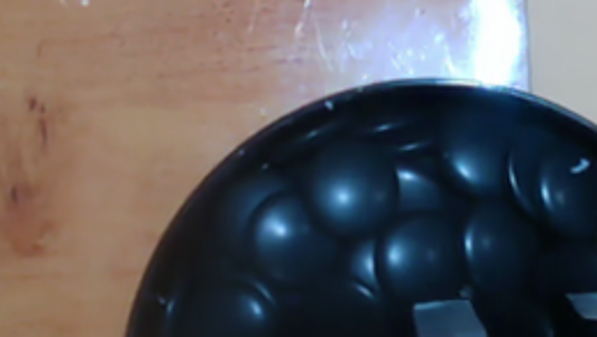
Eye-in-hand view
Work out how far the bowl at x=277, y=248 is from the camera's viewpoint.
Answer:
23.1 cm
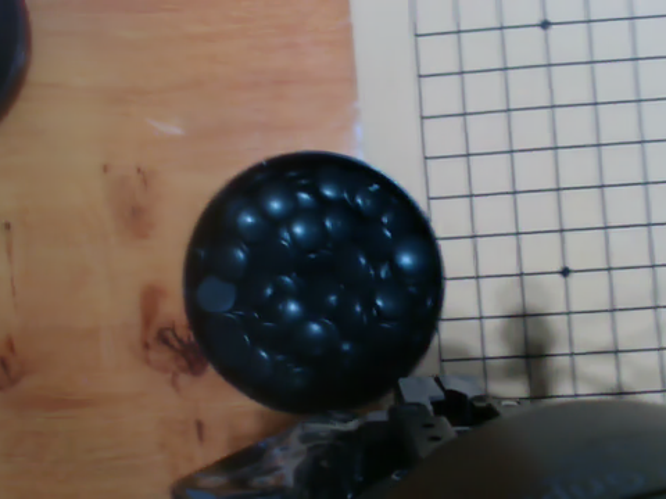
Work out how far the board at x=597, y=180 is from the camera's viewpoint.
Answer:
34.8 cm
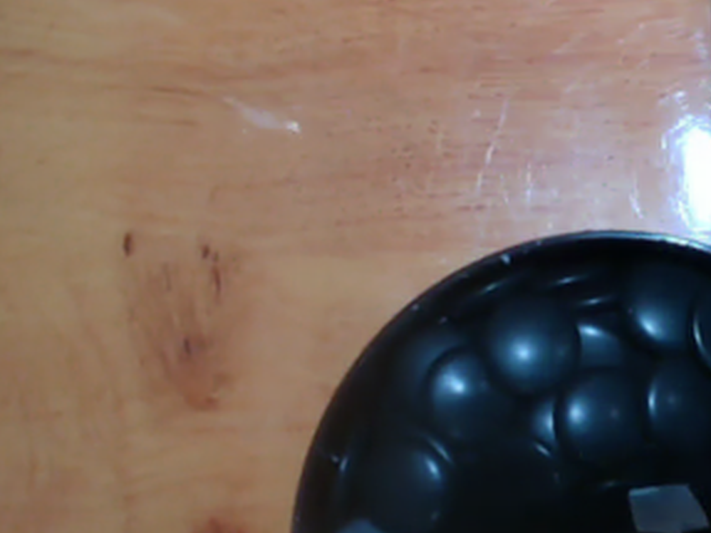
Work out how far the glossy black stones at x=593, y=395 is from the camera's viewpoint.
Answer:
23.0 cm
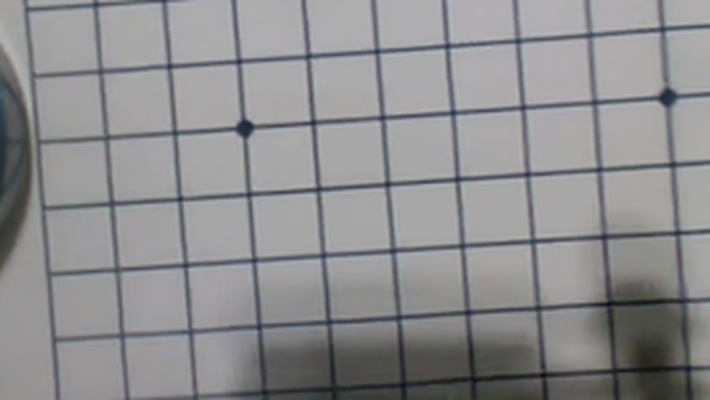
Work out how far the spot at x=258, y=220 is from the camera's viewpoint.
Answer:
39.2 cm
